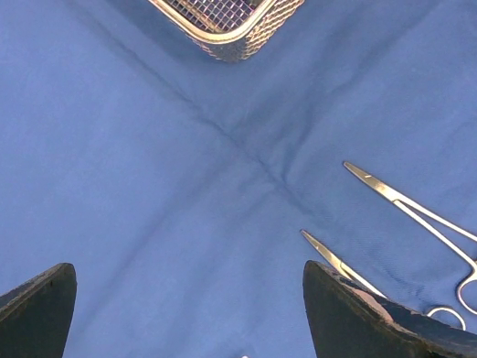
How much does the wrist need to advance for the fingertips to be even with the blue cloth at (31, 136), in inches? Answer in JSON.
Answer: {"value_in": 8}
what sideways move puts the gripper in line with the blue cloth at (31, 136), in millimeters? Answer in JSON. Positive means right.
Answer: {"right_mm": -141}
